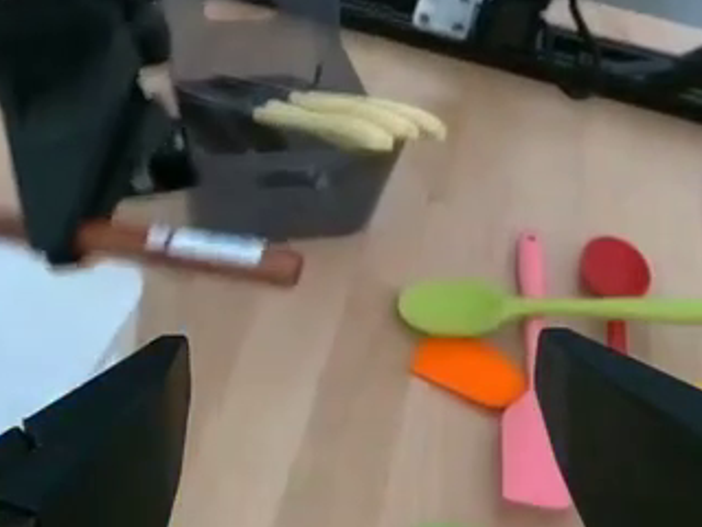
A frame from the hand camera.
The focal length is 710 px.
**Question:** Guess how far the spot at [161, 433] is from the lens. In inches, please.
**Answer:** Close to 3.5 in.

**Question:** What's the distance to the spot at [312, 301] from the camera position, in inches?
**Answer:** I'd estimate 16.7 in.

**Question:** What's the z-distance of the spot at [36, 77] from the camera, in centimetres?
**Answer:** Somewhere near 21.5 cm.

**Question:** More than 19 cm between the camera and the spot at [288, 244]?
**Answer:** yes

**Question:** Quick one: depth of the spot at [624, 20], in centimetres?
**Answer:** Somewhere near 71.9 cm.

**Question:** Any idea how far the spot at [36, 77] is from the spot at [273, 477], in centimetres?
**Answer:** Straight line: 21.9 cm.

